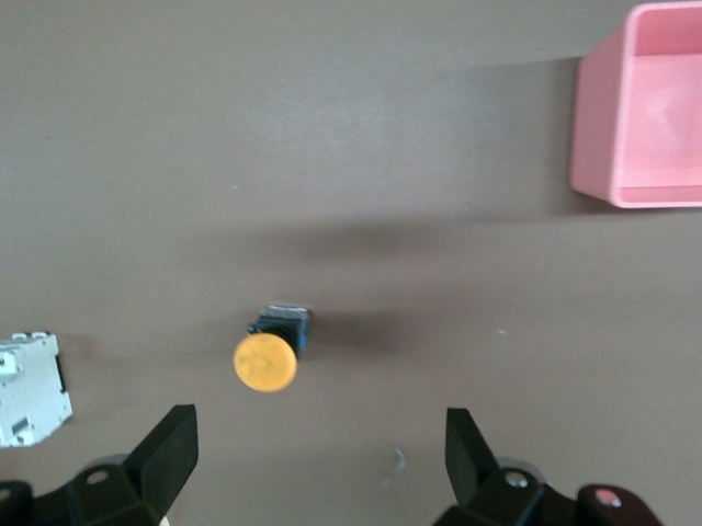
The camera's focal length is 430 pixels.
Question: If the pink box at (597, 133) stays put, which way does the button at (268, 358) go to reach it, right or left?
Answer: right

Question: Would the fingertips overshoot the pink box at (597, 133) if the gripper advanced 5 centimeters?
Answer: no

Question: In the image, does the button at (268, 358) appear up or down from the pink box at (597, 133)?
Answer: down

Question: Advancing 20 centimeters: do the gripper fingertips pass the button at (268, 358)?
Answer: yes

